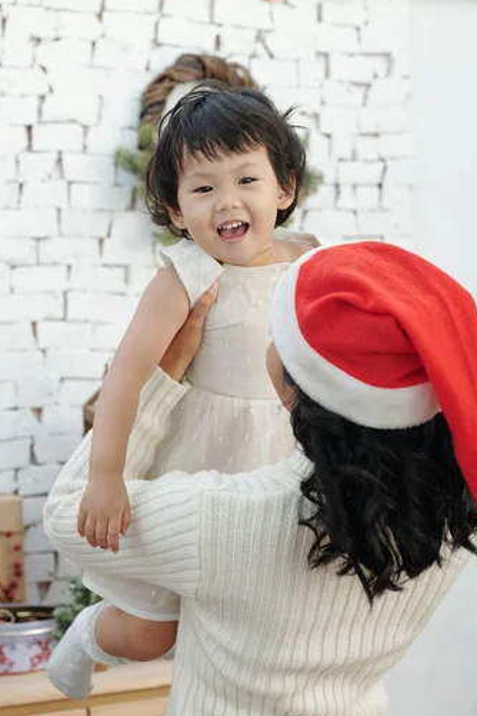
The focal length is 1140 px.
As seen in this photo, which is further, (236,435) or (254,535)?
(236,435)

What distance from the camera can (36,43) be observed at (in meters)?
2.44

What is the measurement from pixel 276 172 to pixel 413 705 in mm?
1779

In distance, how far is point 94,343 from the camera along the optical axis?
2.52 meters

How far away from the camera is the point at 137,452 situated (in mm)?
1368

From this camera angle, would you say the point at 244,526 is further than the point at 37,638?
No

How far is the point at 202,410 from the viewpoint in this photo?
57.2 inches

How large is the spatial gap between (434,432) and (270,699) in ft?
1.11

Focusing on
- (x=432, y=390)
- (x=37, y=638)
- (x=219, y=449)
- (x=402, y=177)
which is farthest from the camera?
(x=402, y=177)

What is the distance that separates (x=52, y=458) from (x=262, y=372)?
113cm

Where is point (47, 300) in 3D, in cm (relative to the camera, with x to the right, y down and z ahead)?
(-42, -12, 248)

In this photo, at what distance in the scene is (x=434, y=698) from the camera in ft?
9.21

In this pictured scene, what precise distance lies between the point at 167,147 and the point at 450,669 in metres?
1.84

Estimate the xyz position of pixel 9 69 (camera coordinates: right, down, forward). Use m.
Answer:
(-0.49, -0.61, 2.43)

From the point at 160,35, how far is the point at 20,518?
110cm

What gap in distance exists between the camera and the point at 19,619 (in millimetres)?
2287

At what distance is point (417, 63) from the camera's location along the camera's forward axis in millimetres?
2754

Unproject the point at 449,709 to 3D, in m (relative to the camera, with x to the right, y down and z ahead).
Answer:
(0.53, 0.88, 2.82)

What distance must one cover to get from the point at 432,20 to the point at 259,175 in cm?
154

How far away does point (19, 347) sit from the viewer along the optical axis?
2469 mm

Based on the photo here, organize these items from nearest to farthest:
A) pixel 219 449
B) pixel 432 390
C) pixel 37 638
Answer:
pixel 432 390
pixel 219 449
pixel 37 638

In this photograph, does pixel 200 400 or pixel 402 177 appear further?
pixel 402 177

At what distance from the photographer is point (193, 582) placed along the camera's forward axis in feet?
3.73
